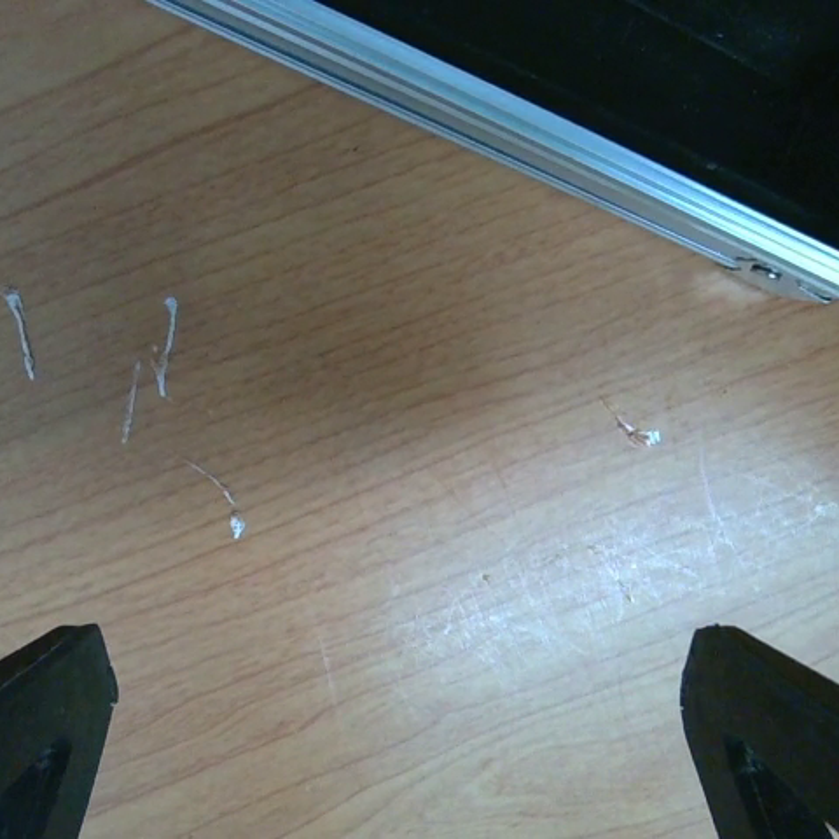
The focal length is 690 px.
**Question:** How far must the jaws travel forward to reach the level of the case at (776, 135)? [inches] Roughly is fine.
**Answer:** It's 3 inches.

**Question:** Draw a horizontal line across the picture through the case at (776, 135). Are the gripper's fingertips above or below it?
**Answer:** In the picture, the gripper's fingertips are below the case at (776, 135).

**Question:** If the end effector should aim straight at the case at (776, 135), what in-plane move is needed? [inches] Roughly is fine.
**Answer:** Slide 3 inches right and 3 inches up.

